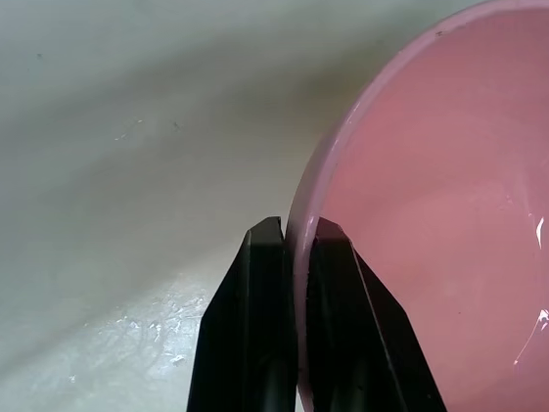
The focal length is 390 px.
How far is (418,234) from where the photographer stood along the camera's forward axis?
13.5cm

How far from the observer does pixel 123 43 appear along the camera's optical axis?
242 mm

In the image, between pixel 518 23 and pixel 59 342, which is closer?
pixel 518 23

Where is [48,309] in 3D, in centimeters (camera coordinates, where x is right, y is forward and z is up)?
(-12.4, 21.1, -5.7)

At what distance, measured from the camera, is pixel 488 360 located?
0.482ft

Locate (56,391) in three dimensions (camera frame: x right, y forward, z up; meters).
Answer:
(-0.117, 0.207, -0.100)

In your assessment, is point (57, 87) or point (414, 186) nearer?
point (414, 186)

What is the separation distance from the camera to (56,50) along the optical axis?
230 millimetres

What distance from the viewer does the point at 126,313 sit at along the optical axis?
22.2cm

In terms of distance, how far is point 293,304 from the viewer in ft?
0.228

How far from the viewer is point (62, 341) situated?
21.1 cm

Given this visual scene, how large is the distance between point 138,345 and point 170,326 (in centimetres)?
2.0

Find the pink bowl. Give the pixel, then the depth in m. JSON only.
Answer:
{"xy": [435, 205], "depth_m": 0.137}

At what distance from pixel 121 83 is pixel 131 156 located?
0.047 metres

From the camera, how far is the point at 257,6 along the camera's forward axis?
0.275m

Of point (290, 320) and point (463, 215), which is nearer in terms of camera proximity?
point (290, 320)

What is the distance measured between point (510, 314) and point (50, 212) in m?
0.233
